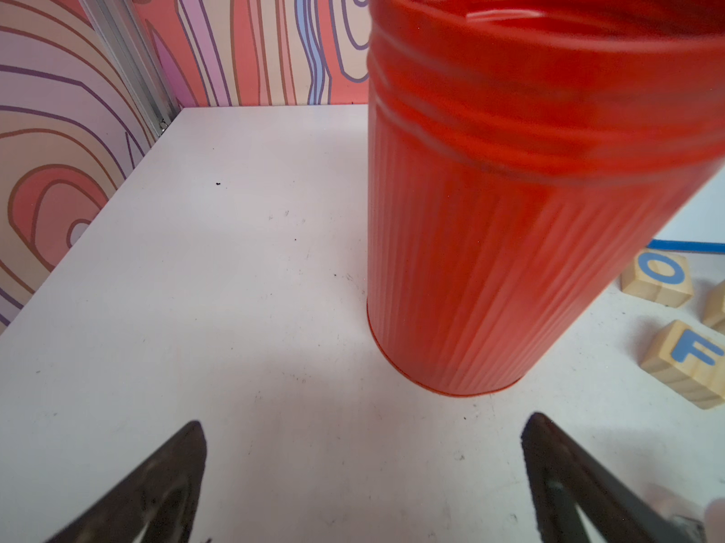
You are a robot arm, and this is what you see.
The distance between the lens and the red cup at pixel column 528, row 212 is 0.071 meters.
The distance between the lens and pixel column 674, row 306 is 0.196 meters.
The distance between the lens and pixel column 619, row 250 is 0.082 meters.
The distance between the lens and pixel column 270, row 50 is 0.359 meters.
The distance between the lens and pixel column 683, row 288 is 0.190 meters.
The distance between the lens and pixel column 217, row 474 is 0.147 meters.
